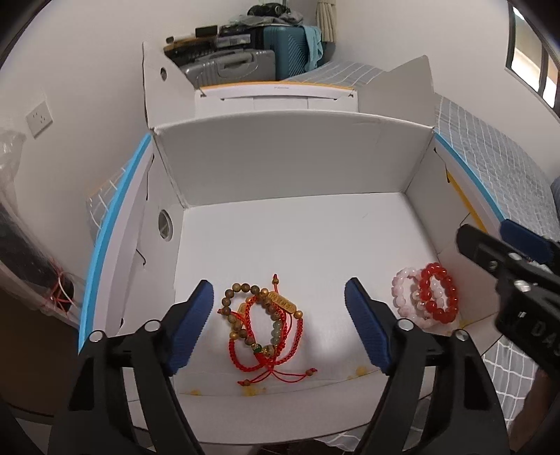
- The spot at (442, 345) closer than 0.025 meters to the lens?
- no
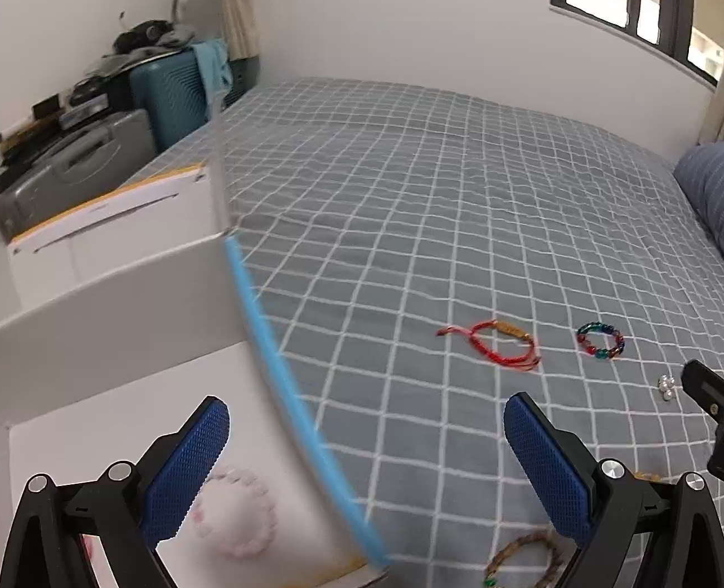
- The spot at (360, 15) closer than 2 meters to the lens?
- yes
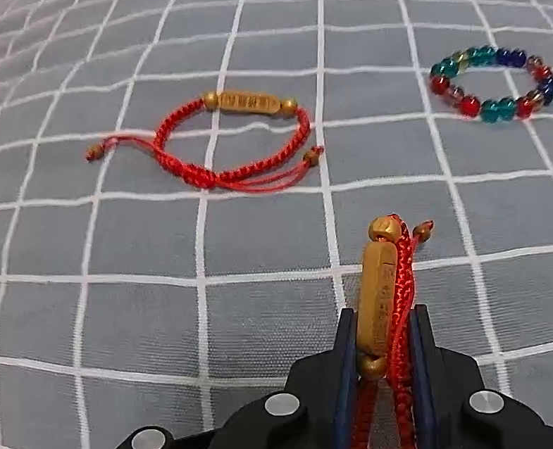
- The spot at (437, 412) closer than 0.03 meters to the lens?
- no
